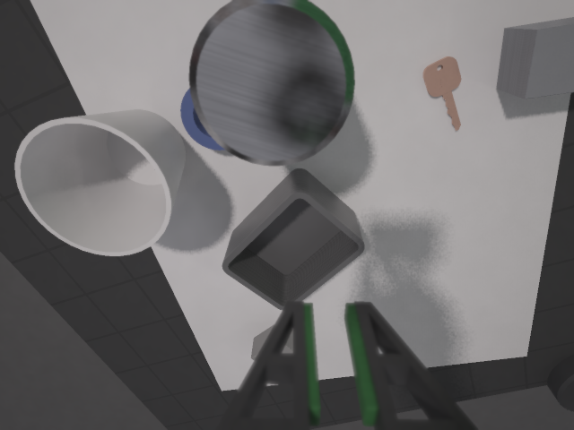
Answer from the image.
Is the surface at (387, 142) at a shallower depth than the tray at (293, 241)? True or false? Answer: True.
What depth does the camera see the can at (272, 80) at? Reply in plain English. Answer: Relative to the camera, the can at (272, 80) sits at a depth of 0.134m.
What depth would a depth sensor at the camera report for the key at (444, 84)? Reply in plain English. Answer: The key at (444, 84) appears at a camera distance of 0.245m.
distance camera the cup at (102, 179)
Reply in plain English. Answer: From where the picture was taken, the cup at (102, 179) is about 0.267m away.
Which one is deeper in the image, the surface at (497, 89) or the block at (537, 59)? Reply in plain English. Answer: Ranking the block at (537, 59) and the surface at (497, 89) by depth, the farther comes out as the surface at (497, 89).
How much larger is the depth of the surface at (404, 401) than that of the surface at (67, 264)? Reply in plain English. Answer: How much farther the surface at (404, 401) is than the surface at (67, 264) from the camera: 0.090m.
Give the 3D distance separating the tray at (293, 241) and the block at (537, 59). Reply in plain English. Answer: Going straight from the tray at (293, 241) to the block at (537, 59) covers 0.211m.
